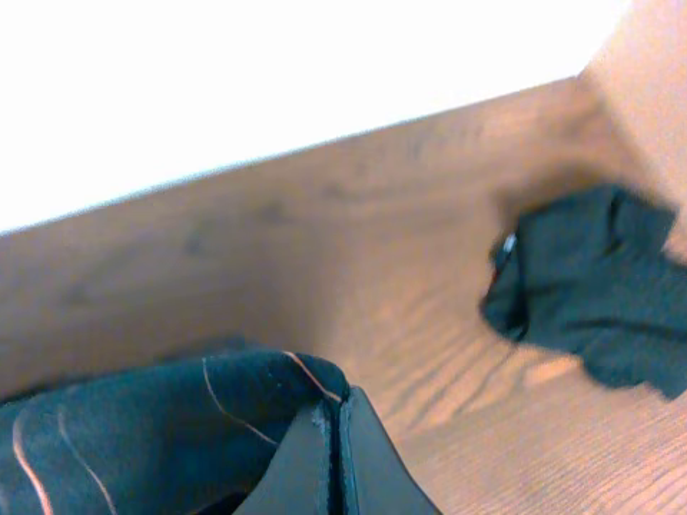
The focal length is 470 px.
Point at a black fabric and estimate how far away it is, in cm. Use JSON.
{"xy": [591, 298], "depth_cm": 43.9}
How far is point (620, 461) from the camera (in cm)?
44.4
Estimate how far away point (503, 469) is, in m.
0.44
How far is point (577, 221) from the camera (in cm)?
45.9
